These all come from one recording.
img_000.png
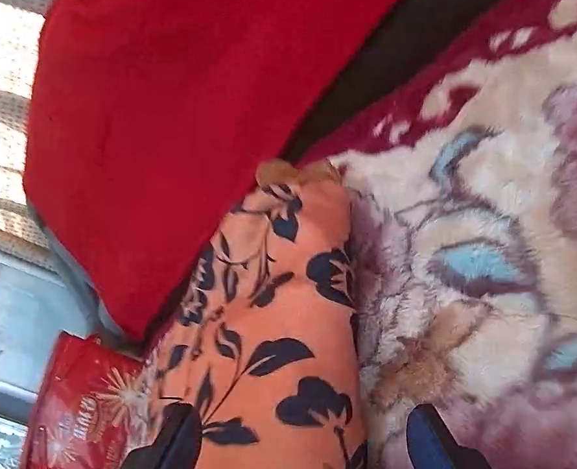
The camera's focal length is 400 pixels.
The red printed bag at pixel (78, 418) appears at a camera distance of 61.3cm.
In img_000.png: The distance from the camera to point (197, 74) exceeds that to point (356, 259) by 19.2cm.
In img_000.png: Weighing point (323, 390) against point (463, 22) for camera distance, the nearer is point (323, 390).
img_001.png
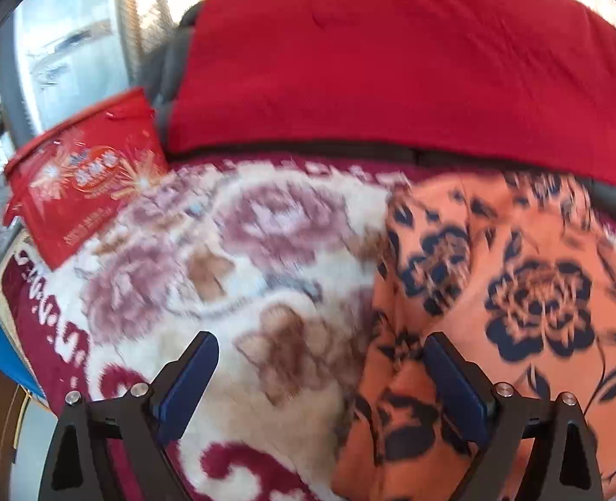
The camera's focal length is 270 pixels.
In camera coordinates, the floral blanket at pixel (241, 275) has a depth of 21.5cm.
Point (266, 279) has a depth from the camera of 21.3cm.
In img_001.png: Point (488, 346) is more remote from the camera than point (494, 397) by 3.8cm.
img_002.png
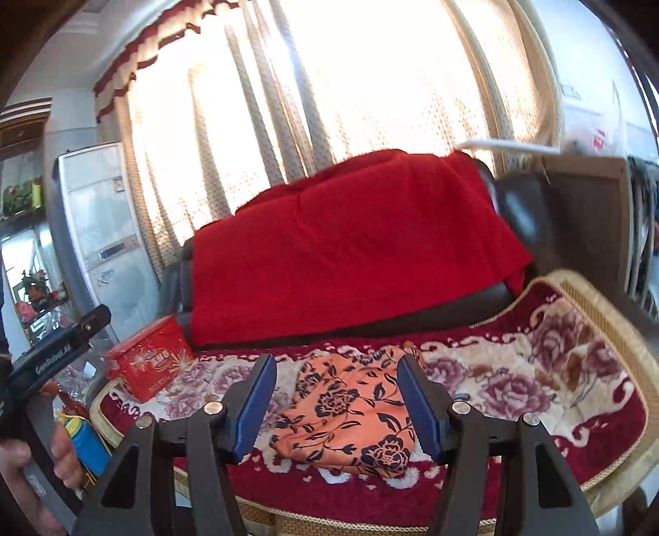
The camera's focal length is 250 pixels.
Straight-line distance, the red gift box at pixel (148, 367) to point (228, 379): 32.7cm.
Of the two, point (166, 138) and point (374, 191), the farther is point (166, 138).
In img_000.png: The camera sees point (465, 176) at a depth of 17.7cm.
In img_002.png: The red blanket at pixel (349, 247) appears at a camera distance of 77.3cm.
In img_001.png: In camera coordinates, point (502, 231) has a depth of 13.4cm.
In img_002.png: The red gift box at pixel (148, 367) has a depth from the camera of 65.8cm.
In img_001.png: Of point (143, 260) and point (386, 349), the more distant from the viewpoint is point (143, 260).
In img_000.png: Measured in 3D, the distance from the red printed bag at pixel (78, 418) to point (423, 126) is 73.2cm.
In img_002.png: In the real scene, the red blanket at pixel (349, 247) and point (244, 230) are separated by 44.5cm, point to point.
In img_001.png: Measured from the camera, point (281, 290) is 20.6cm away.
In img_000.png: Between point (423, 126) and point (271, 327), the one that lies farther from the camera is point (423, 126).
